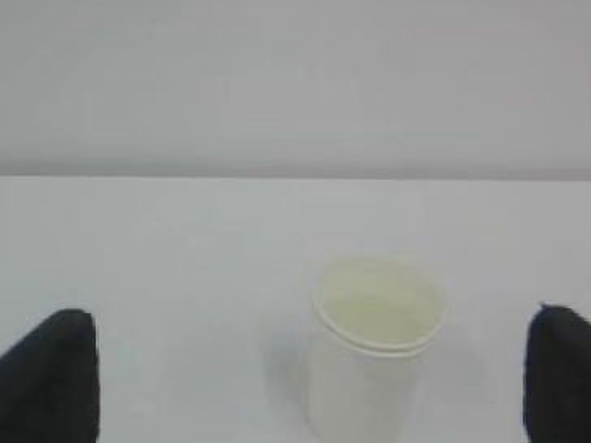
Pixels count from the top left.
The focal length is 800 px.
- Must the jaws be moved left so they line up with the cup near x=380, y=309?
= Nope.
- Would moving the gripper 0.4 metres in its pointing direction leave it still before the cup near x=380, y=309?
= Nope.
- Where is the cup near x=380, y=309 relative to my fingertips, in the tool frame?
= Right: 0.040 metres, then down: 0.159 metres, then forward: 0.273 metres.
